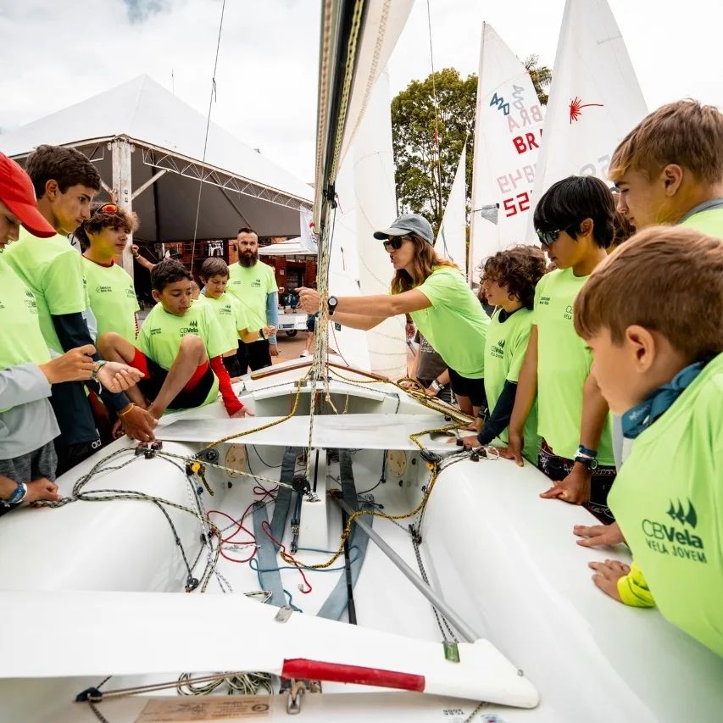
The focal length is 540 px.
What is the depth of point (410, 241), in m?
2.338
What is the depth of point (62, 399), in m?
1.786
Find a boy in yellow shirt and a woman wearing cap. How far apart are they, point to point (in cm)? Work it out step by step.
Boy in yellow shirt: pixel (662, 419), depth ≈ 94.1 cm
Woman wearing cap: pixel (425, 305), depth ≈ 216.8 cm
Gap in the image plane ≈ 42.2 cm
Depth gap = 216.8 - 94.1 = 122.7 cm
Distance = sqrt(gap in the image plane^2 + depth gap^2) = sqrt(42.2^2 + 122.7^2) = 129.8 cm
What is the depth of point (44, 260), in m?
1.792
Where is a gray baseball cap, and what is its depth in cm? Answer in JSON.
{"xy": [408, 227], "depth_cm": 230.8}
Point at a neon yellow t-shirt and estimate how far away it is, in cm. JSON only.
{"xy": [562, 367], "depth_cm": 163.4}
